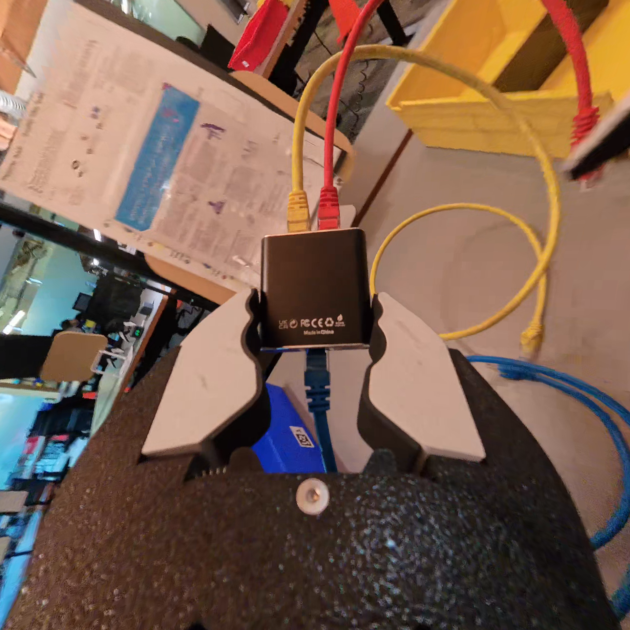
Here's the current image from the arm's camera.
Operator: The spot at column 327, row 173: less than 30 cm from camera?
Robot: yes
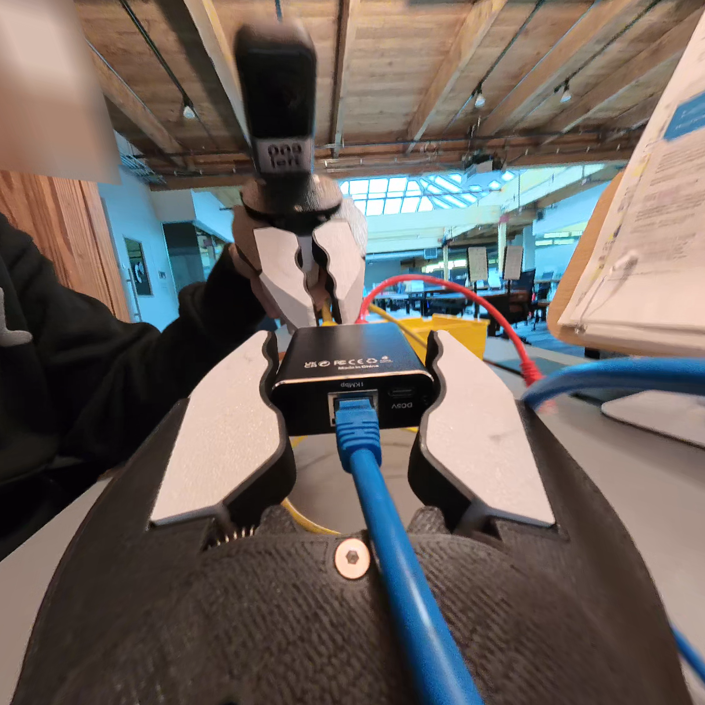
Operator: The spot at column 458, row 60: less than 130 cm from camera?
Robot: no
